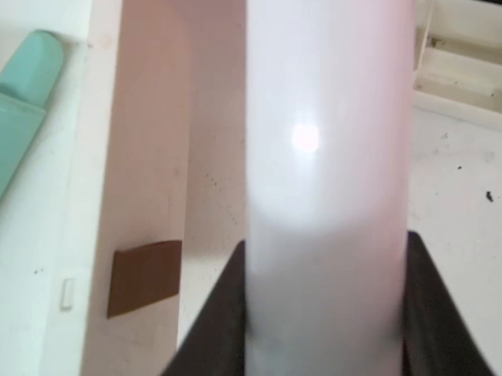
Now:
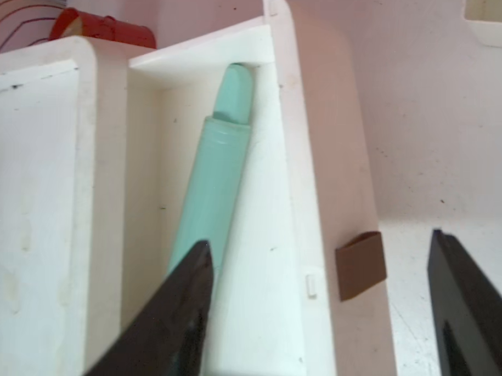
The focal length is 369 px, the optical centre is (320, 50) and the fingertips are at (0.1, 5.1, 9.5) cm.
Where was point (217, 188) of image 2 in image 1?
out of view
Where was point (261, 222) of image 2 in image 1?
[25, 233]
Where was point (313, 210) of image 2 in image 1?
[95, 197]
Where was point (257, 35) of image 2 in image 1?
out of view
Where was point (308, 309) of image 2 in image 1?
[56, 326]
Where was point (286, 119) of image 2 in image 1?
[87, 86]
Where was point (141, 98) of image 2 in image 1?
out of view
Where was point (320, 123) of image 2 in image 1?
[133, 100]
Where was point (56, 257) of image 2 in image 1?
out of view
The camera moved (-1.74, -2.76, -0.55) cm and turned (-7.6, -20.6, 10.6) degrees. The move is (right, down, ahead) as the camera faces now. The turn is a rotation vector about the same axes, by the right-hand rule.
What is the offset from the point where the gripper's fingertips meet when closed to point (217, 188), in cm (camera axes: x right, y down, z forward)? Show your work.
Same point in image 1: out of view, so can't triangulate
Depth by eye ≈ 23.5 cm
Right of the camera ≈ -6.5 cm
Down from the camera ≈ 8.2 cm
Offset = (right, down, depth) - fingertips = (-6.5, 8.2, 23.5) - (0.1, 5.1, 9.5) = (-6.6, 3.1, 14.0) cm
Would closing now pinch that exact spot? no
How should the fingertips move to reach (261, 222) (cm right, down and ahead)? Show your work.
Same point in image 1: (25, 233)
Lens distortion: small
With the camera's turn undone = (25, 233) rotated by (7.6, 20.6, -10.6) degrees = (233, 180)
Shift in y = 180 - 222 = -42 px
Pixels from centre = 180 - 50 = 130 px
Depth = (focal length × move down - pixels from centre × move ahead) / shift = (369 × (-2.76) - 130 × (-0.55)) / (-42) = (-1018.44 - (-71.5)) / (-42) = -946.94 / (-42) = 22.5 cm
Right of the camera ≈ -3.6 cm
Down from the camera ≈ 9.9 cm
Offset = (right, down, depth) - fingertips = (-3.6, 9.9, 22.5) - (0.1, 5.1, 9.5) = (-3.7, 4.8, 13.0) cm
Would closing now pinch that exact spot? no
